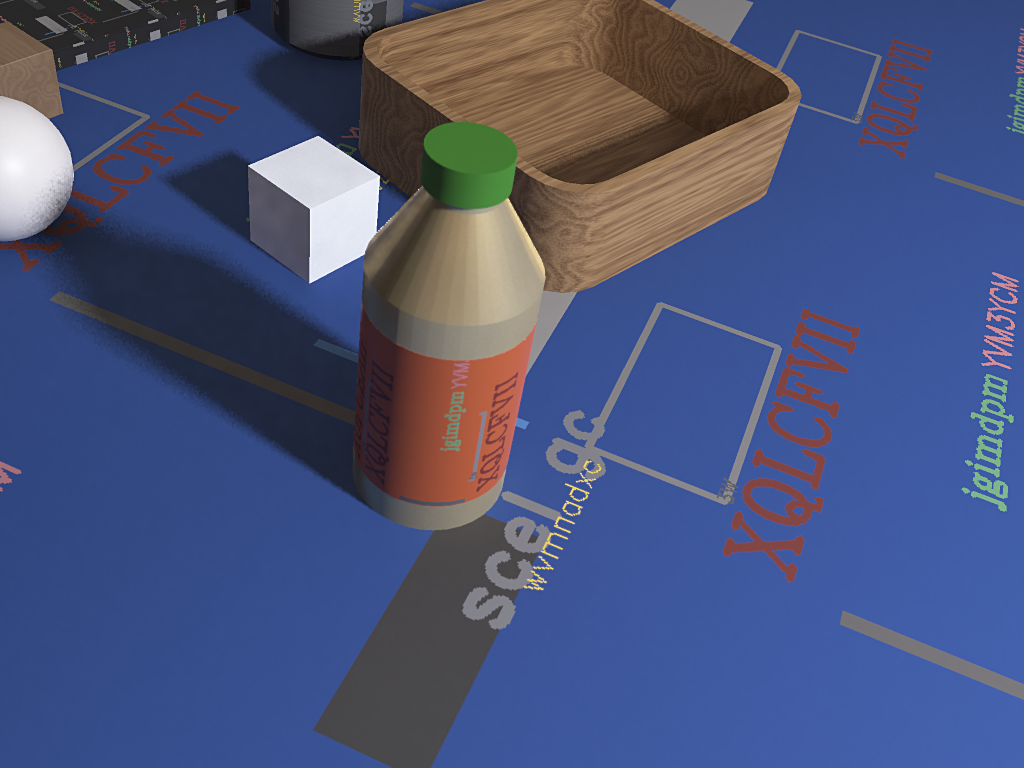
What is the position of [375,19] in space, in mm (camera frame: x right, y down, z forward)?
(-85, -226, 663)

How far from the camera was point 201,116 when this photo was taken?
611mm

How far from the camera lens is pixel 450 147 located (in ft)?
1.10

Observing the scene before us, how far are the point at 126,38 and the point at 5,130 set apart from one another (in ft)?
0.67

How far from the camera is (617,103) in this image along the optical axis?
0.68m

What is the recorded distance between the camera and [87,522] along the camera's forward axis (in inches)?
15.91

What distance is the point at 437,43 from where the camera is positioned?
61.4cm

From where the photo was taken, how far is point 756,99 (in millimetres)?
631

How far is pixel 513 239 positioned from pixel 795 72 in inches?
19.00

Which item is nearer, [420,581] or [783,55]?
[420,581]

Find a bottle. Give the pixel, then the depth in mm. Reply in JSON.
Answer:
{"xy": [445, 336], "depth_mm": 352}

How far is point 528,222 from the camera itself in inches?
20.47

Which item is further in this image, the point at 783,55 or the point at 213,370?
the point at 783,55

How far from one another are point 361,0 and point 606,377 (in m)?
0.30

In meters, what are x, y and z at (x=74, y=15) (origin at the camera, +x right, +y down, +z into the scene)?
(-0.266, -0.224, 0.648)

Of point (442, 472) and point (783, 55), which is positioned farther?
point (783, 55)

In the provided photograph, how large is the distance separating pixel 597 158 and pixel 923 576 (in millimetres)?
310

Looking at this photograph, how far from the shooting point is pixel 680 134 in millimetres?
666
